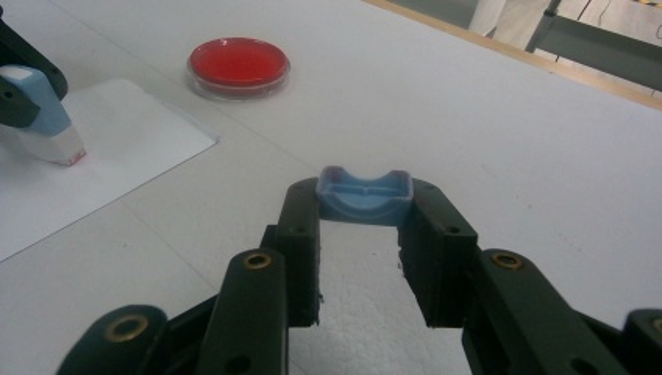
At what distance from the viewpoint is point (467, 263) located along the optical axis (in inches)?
2.94

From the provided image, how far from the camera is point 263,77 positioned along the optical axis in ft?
0.840

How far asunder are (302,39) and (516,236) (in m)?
0.269

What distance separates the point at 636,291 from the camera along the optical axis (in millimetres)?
177

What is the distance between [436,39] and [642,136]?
0.213 metres

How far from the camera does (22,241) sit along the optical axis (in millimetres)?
155

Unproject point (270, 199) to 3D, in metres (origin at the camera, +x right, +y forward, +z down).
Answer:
(-0.034, 0.191, 0.007)

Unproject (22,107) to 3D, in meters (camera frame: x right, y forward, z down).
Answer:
(-0.146, 0.159, -0.038)

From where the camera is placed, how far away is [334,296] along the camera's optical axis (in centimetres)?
15.5

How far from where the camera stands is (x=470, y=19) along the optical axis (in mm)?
1518

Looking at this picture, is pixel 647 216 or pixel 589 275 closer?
pixel 589 275

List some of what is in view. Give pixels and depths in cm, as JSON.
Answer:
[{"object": "blue cap", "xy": [363, 194], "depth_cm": 9.5}, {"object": "sheet", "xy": [131, 141], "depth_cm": 21.0}, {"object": "bare tabletop", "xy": [508, 133], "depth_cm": 26.8}]

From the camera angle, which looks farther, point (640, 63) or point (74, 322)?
point (640, 63)

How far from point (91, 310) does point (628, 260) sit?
10.74 inches

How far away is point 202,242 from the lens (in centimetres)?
16.6

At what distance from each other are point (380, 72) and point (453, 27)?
239mm

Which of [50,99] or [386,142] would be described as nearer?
[50,99]

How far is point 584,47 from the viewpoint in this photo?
1415 millimetres
